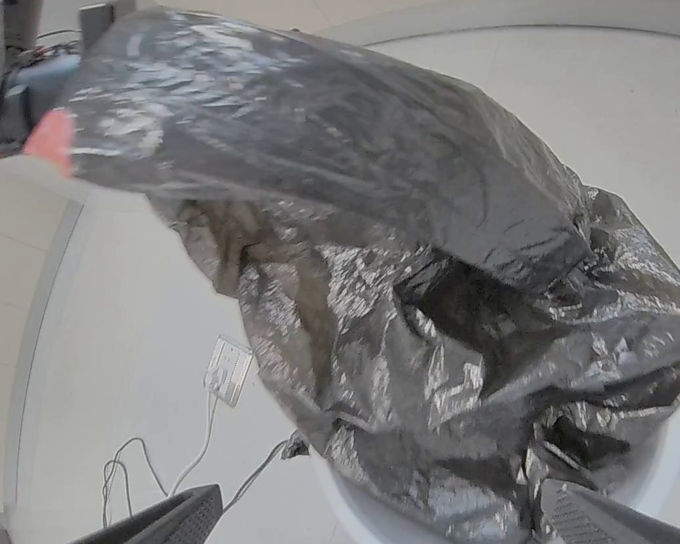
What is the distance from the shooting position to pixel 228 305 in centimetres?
70.4

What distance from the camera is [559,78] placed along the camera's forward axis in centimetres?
47.0

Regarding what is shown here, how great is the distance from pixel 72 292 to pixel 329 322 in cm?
186.2

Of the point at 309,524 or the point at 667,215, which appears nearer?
the point at 667,215

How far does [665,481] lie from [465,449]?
11.0 cm

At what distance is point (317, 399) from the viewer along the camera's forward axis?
157 millimetres

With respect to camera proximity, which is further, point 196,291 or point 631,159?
point 196,291

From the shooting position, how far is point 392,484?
6.86 inches

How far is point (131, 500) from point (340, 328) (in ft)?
3.232

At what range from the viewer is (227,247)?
0.171m

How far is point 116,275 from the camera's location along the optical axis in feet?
3.720

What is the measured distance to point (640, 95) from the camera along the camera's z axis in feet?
1.255

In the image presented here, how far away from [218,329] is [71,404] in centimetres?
101.8

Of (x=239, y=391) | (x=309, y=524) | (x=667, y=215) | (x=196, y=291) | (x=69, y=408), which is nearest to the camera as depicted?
(x=667, y=215)

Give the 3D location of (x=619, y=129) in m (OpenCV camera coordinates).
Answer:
(0.401, -0.226, 0.388)

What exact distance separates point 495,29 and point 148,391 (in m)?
1.161

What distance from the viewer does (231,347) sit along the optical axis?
65.3 centimetres

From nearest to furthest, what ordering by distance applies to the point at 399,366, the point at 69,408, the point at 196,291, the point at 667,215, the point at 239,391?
the point at 399,366
the point at 667,215
the point at 239,391
the point at 196,291
the point at 69,408

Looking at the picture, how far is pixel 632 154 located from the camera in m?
0.367

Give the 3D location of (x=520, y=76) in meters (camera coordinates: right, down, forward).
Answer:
(0.306, -0.354, 0.513)

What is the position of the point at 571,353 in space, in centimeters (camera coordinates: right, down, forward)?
(10.3, 3.5, 12.8)

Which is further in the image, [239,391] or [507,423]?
[239,391]

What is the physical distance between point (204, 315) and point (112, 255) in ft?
2.600
